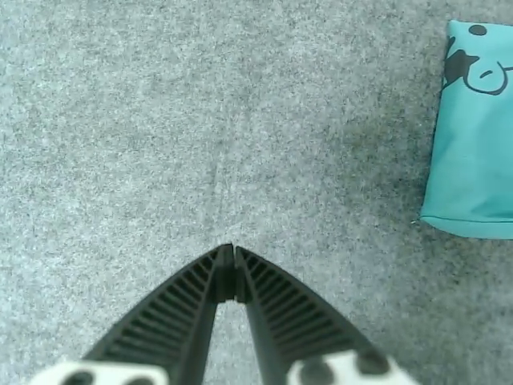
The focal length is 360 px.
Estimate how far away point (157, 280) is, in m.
0.274
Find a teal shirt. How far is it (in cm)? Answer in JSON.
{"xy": [474, 136], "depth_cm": 22.9}
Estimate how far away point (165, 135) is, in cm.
27.8
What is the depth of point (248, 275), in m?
0.113
